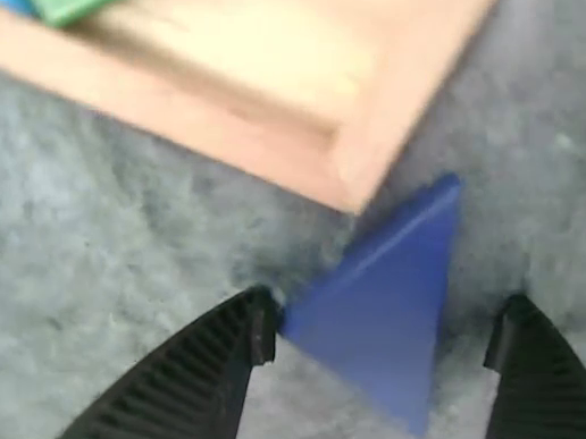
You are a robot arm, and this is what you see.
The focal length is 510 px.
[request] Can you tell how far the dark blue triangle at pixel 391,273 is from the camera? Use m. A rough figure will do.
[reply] 0.11m
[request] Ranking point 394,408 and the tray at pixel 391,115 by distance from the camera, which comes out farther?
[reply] Point 394,408
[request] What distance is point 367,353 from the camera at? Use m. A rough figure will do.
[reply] 0.12m
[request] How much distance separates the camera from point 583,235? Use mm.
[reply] 104mm
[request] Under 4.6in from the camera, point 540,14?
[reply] Yes
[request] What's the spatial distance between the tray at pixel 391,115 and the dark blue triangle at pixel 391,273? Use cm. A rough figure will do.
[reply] 4cm
